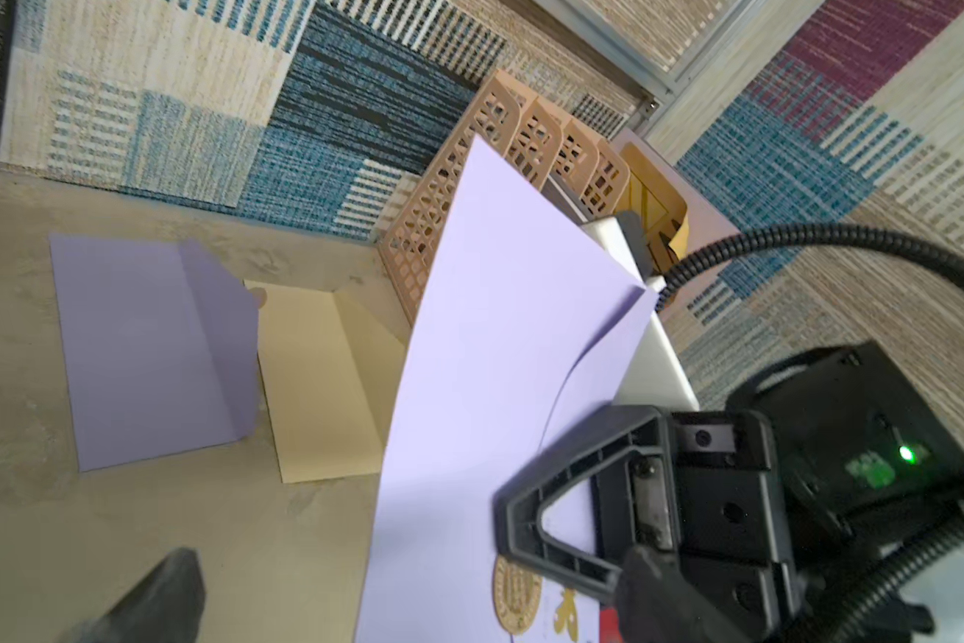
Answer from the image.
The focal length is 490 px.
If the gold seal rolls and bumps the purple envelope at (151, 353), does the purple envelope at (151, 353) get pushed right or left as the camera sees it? left
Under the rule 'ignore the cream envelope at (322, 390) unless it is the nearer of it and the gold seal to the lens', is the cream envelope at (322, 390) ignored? yes
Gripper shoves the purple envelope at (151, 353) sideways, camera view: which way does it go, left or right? left
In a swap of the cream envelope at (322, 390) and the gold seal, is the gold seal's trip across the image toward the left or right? left
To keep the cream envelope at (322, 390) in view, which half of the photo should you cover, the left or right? right
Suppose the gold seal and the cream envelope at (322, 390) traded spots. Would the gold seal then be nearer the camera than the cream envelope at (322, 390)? no
